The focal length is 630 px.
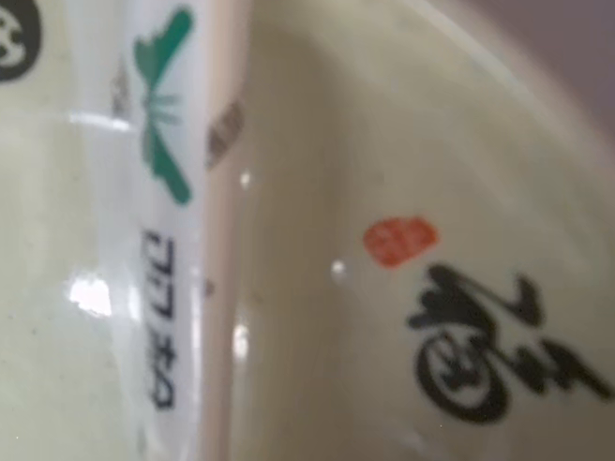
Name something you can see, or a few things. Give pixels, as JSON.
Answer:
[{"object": "sleeved chopsticks", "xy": [196, 331]}]

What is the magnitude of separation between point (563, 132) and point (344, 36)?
2.0 cm

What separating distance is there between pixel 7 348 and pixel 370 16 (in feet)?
0.23

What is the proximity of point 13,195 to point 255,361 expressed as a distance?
0.131 ft

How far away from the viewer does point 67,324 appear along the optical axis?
0.09 m

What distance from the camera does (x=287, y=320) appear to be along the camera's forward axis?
3.07 inches

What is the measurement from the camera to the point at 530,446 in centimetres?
7.2

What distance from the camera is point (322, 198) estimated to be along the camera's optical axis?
2.83 inches

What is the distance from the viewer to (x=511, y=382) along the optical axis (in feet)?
0.23

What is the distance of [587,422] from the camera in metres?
0.07

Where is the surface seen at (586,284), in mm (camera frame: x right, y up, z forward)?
(24, -5, 62)

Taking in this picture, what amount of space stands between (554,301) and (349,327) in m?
0.02

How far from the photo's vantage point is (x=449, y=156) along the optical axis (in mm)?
64

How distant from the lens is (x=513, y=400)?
0.07 m

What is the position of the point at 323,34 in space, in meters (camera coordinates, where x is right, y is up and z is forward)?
(0.001, 0.017, 0.061)
